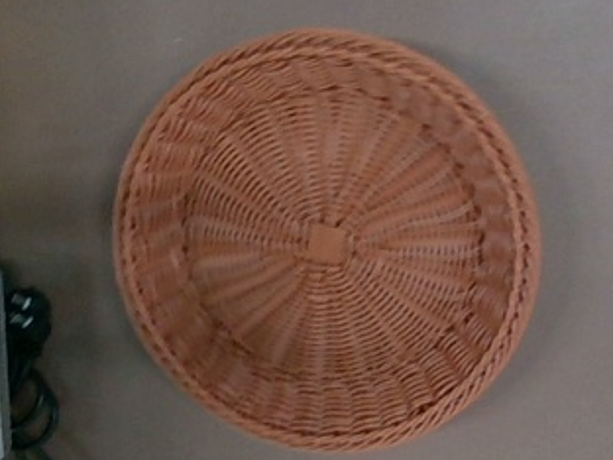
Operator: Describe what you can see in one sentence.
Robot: An empty, round, orange-brown woven basket sits on a plain grey surface, with part of a coiled black cable at the left edge.
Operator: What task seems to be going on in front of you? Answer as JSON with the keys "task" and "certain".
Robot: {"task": "unclear; possibly placing something into the empty basket or picking the basket up", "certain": false}
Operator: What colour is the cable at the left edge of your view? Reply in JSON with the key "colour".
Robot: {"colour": "black"}
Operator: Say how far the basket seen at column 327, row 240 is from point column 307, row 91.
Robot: 105 millimetres
